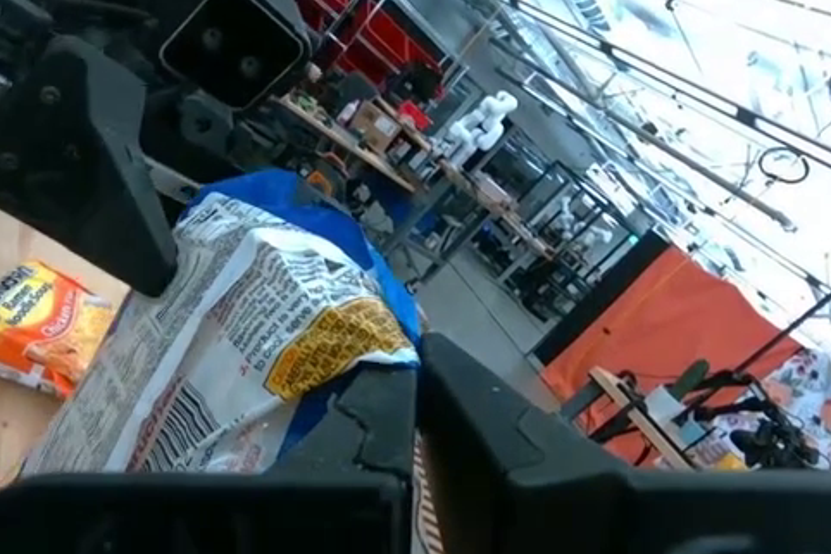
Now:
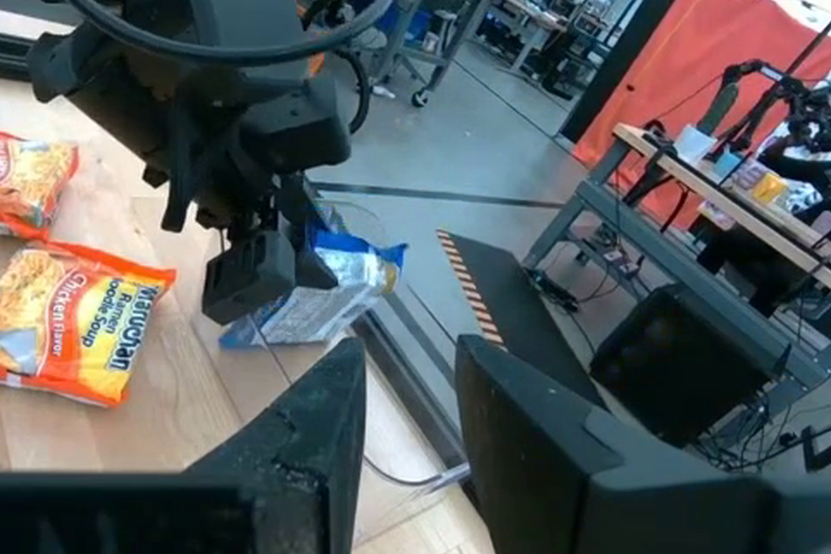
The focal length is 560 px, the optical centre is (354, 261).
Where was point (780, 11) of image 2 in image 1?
[740, 296]
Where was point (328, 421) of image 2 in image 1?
on the gripper
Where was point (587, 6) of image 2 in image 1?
[573, 243]
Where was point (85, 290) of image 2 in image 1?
hidden
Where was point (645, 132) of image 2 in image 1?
[619, 380]
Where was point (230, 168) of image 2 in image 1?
hidden
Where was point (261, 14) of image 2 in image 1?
moved
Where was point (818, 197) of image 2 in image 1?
hidden
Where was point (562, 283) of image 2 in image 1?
hidden
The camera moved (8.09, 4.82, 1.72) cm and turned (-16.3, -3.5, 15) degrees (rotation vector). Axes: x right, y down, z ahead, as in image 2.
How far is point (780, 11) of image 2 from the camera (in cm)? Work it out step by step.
Match in image 1: (740, 296)
Lens distortion: small
Corrected for the turn = (740, 296) rotated by (16.3, 3.5, -15) degrees = (788, 16)
Disparity in x = 788 - 780 = 8 px, too small to triangulate
Depth ≈ 339.9 cm
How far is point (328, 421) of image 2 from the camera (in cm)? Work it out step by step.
Match in image 1: it moves with the camera, so can't triangulate
Depth ≈ 7.0 cm
